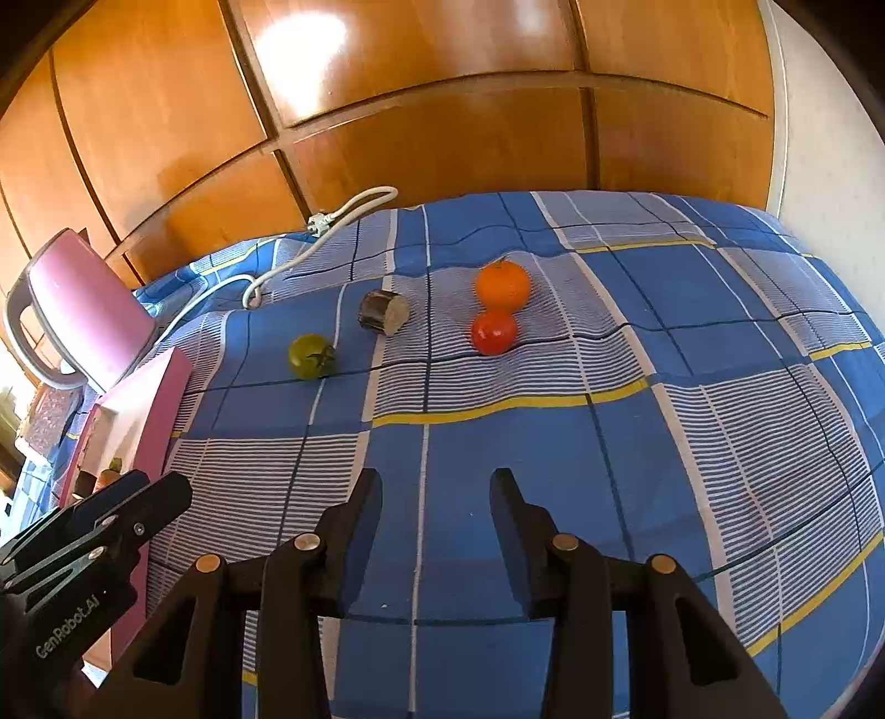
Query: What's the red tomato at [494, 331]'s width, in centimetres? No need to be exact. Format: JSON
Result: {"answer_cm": 3}
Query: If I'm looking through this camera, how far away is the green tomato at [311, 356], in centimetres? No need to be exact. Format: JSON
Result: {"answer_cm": 22}
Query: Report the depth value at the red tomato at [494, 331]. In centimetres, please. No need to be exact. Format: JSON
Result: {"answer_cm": 20}
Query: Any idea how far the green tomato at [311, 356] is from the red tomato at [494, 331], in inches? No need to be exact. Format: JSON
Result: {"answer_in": 5}
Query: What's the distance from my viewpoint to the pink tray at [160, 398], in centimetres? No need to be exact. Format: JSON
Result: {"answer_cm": 22}
